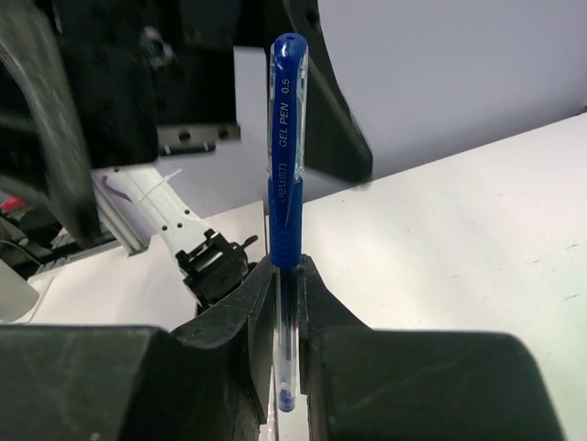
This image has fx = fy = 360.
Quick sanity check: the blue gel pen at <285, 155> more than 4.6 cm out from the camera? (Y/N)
Y

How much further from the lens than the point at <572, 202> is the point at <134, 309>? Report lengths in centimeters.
Taking the point at <572, 202> as the reference, the point at <134, 309> is farther away by 11.3 cm.

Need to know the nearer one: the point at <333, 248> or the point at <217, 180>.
Checking the point at <333, 248> against the point at <217, 180>, the one with less depth is the point at <333, 248>.

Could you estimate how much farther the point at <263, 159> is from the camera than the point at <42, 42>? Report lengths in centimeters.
Depth-wise, the point at <263, 159> exceeds the point at <42, 42> by 64.2 cm.

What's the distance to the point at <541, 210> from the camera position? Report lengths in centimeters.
From the lens, the point at <541, 210> is about 54.5 cm away.

